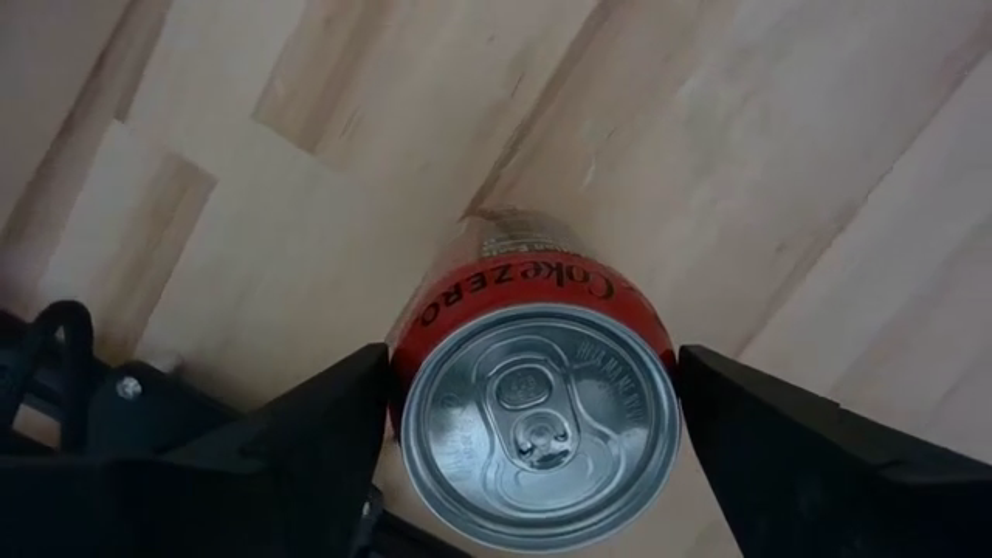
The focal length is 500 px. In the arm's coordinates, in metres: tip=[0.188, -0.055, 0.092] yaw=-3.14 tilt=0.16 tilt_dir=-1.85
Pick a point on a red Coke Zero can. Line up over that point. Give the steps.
Red Coke Zero can: at (533, 411)
Where the gripper would land: (545, 371)
Error right in the image: about -0.003 m
Error up in the image: about -0.004 m
Image right, in the arm's axes = (cos(yaw), sin(yaw)) = (cos(-3.14), sin(-3.14)) = (-1.000, -0.002)
Image up, in the arm's axes = (-sin(yaw), cos(yaw)) = (0.002, -1.000)
Move = error right * image right + error up * image up = -0.003 * (-1.000, -0.002) + (-0.004) * (0.002, -1.000) = (0.003, 0.004) m
Goal = tip + move = (0.188, -0.055) + (0.003, 0.004) = (0.191, -0.051) m
Length of the move = sqrt(0.003^2 + 0.004^2) = 0.005 m
Already lined up (within 0.02 m)? 0.005 < 0.02, so yes
